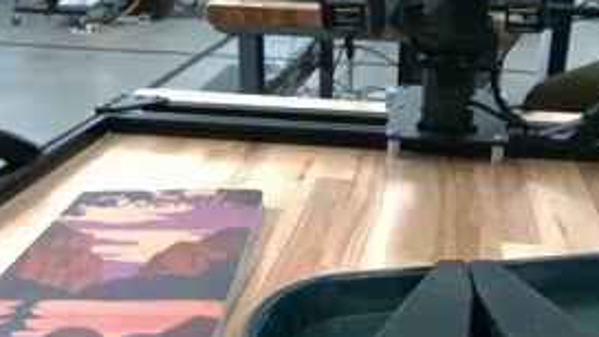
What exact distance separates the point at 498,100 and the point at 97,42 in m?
4.732

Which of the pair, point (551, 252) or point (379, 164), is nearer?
point (551, 252)

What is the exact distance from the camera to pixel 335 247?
544 mm

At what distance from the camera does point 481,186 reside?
656 mm

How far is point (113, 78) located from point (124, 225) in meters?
3.820

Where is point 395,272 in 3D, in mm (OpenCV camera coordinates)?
(64, 68, 462)

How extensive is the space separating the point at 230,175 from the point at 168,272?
198 millimetres

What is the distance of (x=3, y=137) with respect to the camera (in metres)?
0.659

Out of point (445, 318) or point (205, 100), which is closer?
point (445, 318)

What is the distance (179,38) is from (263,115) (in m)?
4.508

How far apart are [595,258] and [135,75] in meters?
4.036

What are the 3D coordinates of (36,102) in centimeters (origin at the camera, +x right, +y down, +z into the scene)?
(-128.6, -32.9, 377.8)

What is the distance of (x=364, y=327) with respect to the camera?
44.0cm

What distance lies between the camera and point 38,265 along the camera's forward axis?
0.513 meters

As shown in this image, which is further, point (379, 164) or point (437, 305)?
point (379, 164)

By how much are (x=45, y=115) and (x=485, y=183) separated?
127.37 inches

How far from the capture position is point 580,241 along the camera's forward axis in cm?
54.2

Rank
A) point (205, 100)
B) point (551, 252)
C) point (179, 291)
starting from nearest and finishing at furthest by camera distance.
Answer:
1. point (179, 291)
2. point (551, 252)
3. point (205, 100)

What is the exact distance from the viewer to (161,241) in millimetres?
544

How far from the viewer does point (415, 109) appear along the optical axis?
0.781 meters

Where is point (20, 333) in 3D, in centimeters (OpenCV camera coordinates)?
(-15.7, 9.5, 43.5)

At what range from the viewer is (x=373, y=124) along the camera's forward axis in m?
0.797

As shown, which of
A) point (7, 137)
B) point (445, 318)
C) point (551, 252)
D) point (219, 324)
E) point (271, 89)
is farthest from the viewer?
point (271, 89)
